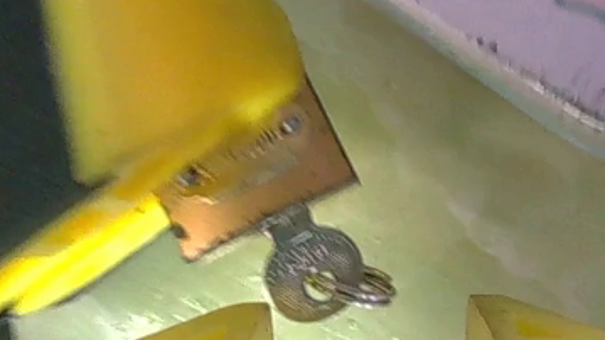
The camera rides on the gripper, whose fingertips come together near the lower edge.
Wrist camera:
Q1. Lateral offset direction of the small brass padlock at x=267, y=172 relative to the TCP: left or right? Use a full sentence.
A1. Compared with the jaws, the small brass padlock at x=267, y=172 is off to the left.

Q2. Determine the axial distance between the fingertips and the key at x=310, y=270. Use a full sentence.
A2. Depth-wise, along the approach, the key at x=310, y=270 lies in front of the fingers by 0.5 in.

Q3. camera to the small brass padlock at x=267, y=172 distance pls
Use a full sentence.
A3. Measured from the camera, the small brass padlock at x=267, y=172 is 4.0 in away.

